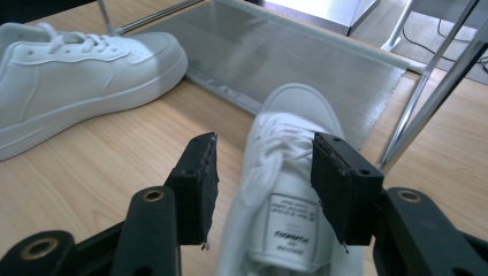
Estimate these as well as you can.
In this photo, the way the printed tongue label must go, left or right, to reach the sneaker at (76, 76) is left.
toward the sneaker, the camera-relative depth direction for the printed tongue label: farther
Vertical direction in the photo, the printed tongue label to the sneaker: up.
